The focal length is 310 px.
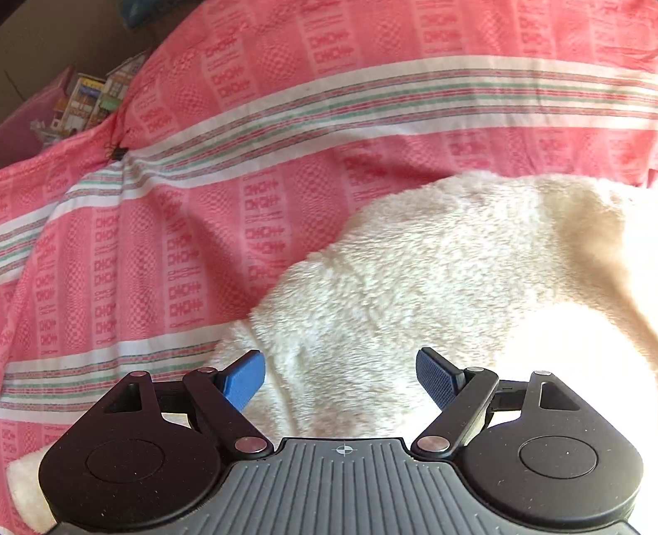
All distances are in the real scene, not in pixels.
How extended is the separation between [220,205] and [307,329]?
187 millimetres

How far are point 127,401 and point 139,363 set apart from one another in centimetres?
22.7

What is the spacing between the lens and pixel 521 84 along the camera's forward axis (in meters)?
0.240

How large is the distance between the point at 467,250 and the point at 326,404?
0.454ft

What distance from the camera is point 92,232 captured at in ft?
0.982

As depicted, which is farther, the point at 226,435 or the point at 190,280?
the point at 190,280

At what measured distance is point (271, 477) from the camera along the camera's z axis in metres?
0.049

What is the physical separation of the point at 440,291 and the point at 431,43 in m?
0.246

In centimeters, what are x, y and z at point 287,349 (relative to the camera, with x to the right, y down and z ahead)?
(-2.7, 5.3, 19.4)

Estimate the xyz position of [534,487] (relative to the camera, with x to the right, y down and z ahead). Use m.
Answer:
(0.038, 0.041, 0.037)

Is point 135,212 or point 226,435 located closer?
point 226,435

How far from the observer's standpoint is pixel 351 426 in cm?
17.1

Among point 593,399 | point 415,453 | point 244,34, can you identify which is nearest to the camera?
point 415,453

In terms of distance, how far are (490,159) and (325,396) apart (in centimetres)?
27.2

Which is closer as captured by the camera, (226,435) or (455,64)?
(226,435)

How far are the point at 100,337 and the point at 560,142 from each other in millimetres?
558

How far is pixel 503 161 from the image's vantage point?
0.892 feet

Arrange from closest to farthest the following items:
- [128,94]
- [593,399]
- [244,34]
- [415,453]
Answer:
[415,453]
[593,399]
[244,34]
[128,94]

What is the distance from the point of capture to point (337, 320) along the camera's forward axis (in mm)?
198

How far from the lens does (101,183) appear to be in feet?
1.033

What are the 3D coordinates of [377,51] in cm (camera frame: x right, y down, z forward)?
(4.6, -21.5, 25.0)

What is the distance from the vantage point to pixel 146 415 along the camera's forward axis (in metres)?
0.064

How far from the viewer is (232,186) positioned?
0.322 metres
